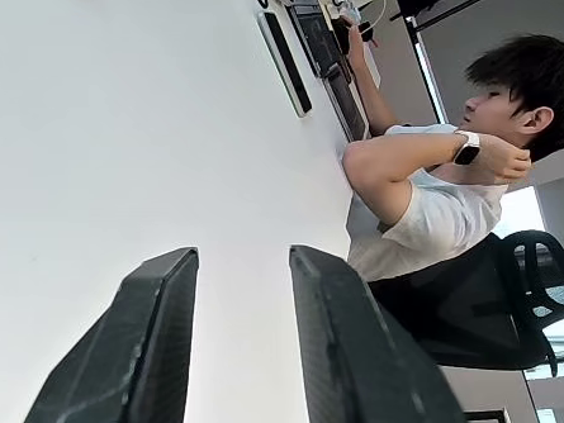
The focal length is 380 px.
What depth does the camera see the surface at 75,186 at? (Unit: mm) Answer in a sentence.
The depth of the surface at 75,186 is 196 millimetres.

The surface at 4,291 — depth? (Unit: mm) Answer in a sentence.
The range from the camera to the surface at 4,291 is 148 millimetres.

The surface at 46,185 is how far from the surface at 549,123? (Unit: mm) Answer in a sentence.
The vector from the surface at 549,123 to the surface at 46,185 has a length of 933 millimetres.

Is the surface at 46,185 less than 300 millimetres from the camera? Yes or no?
Yes.

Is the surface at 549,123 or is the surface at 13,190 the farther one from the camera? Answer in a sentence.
Of the surface at 549,123 and the surface at 13,190, the one sitting further away is the surface at 549,123.

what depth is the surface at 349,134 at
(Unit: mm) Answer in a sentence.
The z-distance from the camera to the surface at 349,134 is 834 millimetres.

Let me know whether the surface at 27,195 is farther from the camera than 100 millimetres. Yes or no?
Yes.

